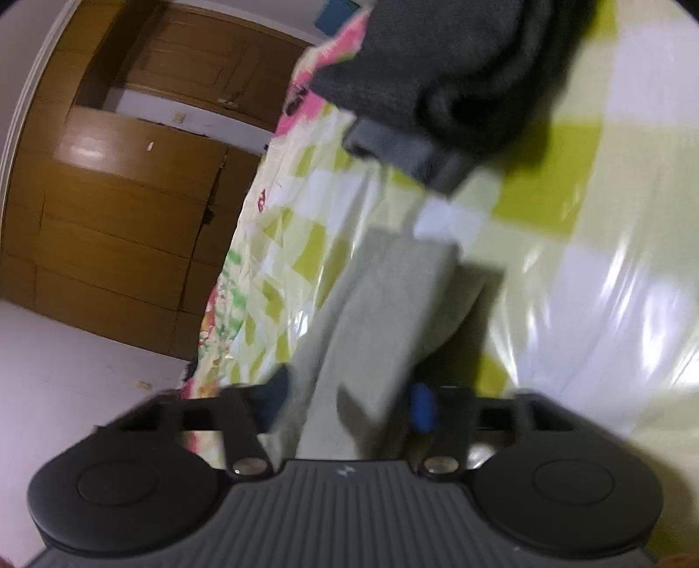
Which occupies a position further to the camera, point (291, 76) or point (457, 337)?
point (291, 76)

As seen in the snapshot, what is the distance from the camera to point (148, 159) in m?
1.699

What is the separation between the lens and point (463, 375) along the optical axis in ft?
0.406

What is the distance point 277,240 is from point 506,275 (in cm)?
39.4

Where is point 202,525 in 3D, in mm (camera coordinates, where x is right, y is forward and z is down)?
(-24, 39, 39)

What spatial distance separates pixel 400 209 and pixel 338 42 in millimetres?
665

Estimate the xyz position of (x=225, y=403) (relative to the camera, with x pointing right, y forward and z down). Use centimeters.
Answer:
(-3.3, 7.9, 3.0)

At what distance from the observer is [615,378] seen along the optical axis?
70 millimetres

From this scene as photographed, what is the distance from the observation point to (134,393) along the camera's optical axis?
5.789ft

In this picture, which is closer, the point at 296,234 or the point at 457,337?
the point at 457,337

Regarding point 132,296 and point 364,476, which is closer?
point 364,476

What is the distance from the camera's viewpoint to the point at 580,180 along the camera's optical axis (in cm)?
9.6

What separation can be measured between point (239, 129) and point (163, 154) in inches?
28.58

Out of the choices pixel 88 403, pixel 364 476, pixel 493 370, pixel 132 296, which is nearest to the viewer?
pixel 364 476

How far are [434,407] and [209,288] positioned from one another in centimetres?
235.7

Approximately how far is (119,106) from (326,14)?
69.32 inches

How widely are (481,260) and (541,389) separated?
0.065 meters

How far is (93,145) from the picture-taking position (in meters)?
1.492

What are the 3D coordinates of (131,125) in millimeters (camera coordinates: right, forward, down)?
(-1422, 1565, -1085)

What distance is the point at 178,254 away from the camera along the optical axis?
78.81 inches

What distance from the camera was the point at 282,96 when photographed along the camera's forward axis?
2.221 m

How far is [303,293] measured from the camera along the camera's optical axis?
1.035 feet

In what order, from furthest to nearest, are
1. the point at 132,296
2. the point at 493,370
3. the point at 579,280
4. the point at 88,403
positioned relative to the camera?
the point at 132,296 > the point at 88,403 > the point at 493,370 > the point at 579,280
